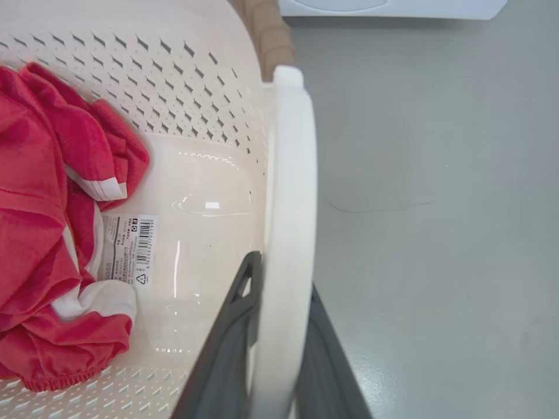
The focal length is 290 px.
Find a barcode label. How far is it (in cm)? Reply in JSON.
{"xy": [130, 251], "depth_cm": 22.0}
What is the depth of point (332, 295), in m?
0.23
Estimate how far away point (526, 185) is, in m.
0.22
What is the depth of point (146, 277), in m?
0.22
